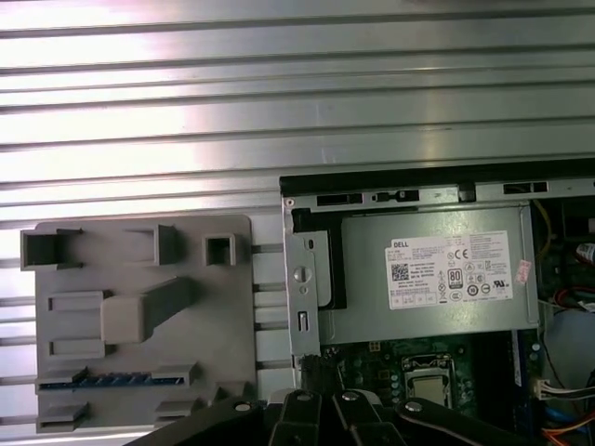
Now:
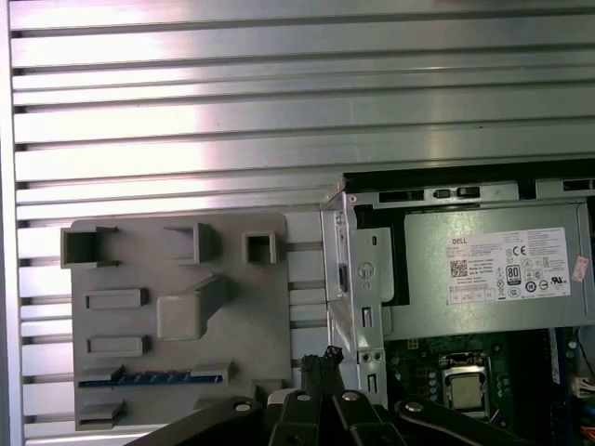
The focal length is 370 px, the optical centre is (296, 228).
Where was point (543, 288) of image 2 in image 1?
[485, 292]
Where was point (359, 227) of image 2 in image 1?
[295, 230]
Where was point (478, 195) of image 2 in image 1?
[417, 198]
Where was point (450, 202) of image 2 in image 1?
[388, 205]
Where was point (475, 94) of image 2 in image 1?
[441, 95]
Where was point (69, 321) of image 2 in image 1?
[34, 323]
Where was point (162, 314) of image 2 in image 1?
[105, 317]
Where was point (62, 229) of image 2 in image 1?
[23, 232]
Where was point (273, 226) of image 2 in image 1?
[233, 228]
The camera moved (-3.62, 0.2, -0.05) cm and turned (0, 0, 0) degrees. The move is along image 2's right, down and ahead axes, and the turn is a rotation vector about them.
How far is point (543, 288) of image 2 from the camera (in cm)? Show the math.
In image 1: (485, 292)
Lens distortion: small
Without the rotation = (485, 292) rotated by (0, 0, 0) degrees = (485, 292)
Disparity in x = 485 − 543 = -58 px
Pixels from centre = 485 − 296 = 189 px
Depth = (focal length × move right − pixels from centre × move ahead) / disparity = (370 × (-3.62) − 189 × (-0.05)) / (-58) = (-1339.4 − (-9.45)) / (-58) = -1329.95 / (-58) = 22.9 cm
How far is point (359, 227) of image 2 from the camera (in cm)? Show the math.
In image 1: (295, 230)
Lens distortion: small
Without the rotation = (295, 230) rotated by (0, 0, 0) degrees = (295, 230)
Disparity in x = 295 − 359 = -64 px
Pixels from centre = 295 − 296 = -1 px
Depth = (focal length × move right − pixels from centre × move ahead) / disparity = (370 × (-3.62) − (-1) × (-0.05)) / (-64) = (-1339.4 − 0.05) / (-64) = -1339.45 / (-64) = 20.9 cm
